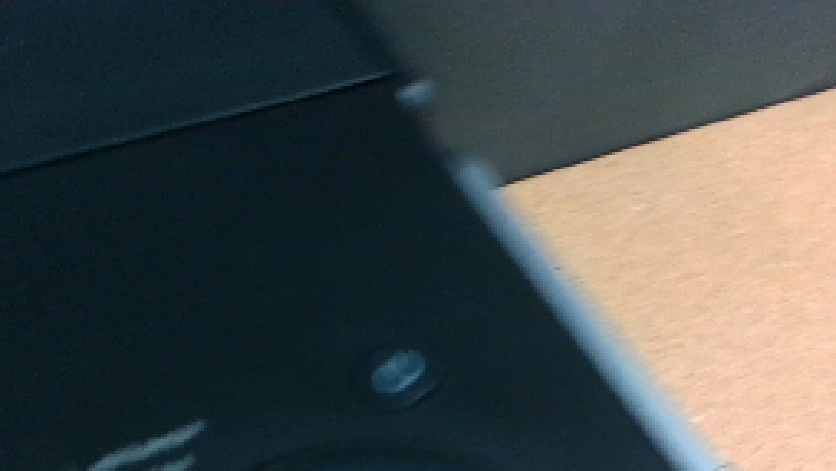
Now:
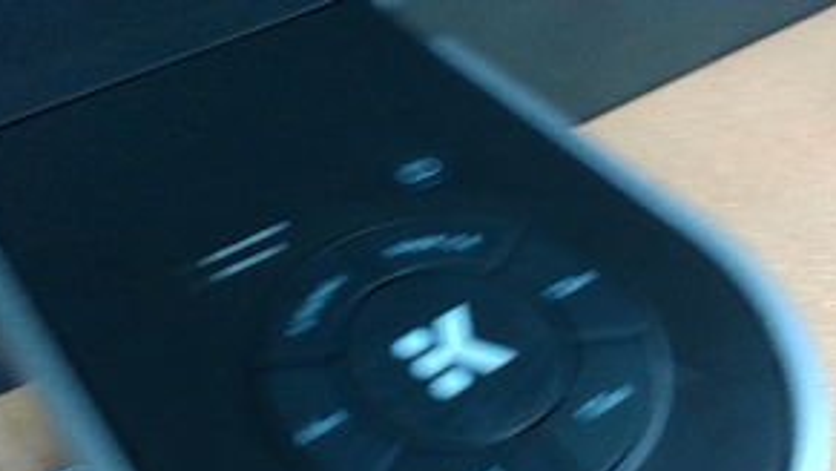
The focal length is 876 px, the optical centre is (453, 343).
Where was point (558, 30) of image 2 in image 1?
[640, 46]
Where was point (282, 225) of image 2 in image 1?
[198, 429]
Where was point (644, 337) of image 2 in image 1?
out of view
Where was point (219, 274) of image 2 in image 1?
out of view
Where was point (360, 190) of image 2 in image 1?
[313, 390]
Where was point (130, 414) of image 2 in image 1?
out of view
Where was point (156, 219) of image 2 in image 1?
[39, 390]
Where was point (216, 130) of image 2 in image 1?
[152, 259]
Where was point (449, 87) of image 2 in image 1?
[462, 243]
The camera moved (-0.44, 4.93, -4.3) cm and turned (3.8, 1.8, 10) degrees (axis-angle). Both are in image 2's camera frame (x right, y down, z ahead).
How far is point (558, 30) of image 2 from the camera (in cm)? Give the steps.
In image 1: (640, 46)
Lens distortion: small
With the camera's turn undone = (640, 46) rotated by (-3.8, -1.8, -10) degrees = (560, 86)
Parallax in y = 86 - 30 = 56 px
Pixels from centre = 86 - 343 = -257 px
Depth = (focal length * move down - pixels from centre * move ahead) / parallax = (876 * 4.93 - (-257) * (-4.3)) / 56 = (4318.68 - 1105.1) / 56 = 3213.58 / 56 = 57.4 cm
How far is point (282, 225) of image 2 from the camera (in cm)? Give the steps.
In image 1: (198, 429)
Lens distortion: small
With the camera's turn undone = (198, 429) rotated by (-3.8, -1.8, -10) degrees = (190, 535)
Parallax in y = 535 - 225 = 310 px
Pixels from centre = 535 - 343 = 192 px
Depth = (focal length * move down - pixels from centre * move ahead) / parallax = (876 * 4.93 - 192 * (-4.3)) / 310 = (4318.68 - (-825.6)) / 310 = 5144.28 / 310 = 16.6 cm
